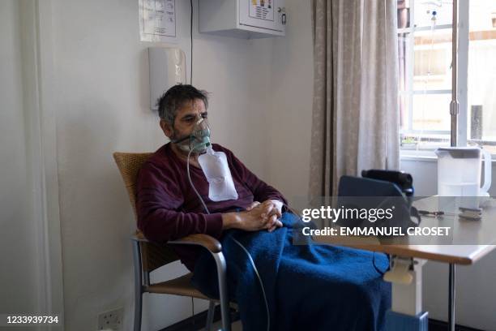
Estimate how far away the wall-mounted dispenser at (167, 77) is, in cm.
240.0
